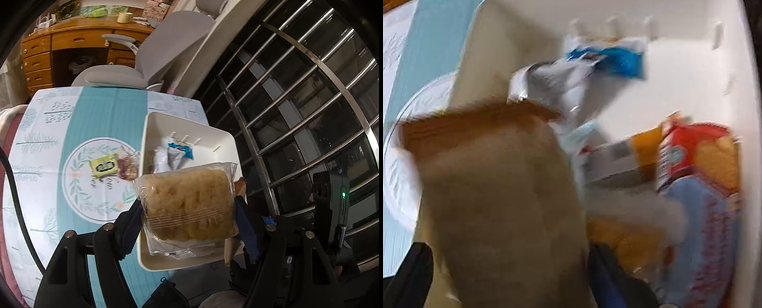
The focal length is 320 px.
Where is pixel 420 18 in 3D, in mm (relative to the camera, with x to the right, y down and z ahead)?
(-248, -234, 464)

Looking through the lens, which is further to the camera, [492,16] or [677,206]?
[492,16]

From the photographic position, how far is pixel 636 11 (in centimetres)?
28.8

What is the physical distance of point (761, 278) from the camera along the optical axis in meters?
0.226

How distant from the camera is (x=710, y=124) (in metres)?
0.248

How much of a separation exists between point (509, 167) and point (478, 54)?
0.708 feet

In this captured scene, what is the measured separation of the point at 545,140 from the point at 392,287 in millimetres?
72

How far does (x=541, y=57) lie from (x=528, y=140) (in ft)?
0.854

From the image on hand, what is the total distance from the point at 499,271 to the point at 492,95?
0.233m

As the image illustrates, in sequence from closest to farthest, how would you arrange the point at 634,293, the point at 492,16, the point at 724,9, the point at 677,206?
1. the point at 634,293
2. the point at 677,206
3. the point at 724,9
4. the point at 492,16

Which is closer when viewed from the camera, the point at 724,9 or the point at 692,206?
the point at 692,206

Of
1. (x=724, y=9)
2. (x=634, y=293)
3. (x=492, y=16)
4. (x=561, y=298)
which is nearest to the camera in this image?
(x=634, y=293)

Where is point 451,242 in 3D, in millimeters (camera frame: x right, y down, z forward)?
(-43, 32, 106)

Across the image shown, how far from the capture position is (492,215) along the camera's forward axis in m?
0.108

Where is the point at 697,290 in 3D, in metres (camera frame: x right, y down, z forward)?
(0.084, 0.085, 0.183)

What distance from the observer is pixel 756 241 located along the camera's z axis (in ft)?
0.535

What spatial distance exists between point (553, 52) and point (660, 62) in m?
0.118

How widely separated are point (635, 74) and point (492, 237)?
0.249 meters

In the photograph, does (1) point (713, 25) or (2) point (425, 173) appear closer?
(2) point (425, 173)

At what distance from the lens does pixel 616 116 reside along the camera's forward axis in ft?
1.010

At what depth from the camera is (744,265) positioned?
17.8 centimetres

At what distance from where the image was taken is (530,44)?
0.351 meters

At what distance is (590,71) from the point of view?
28.7 centimetres
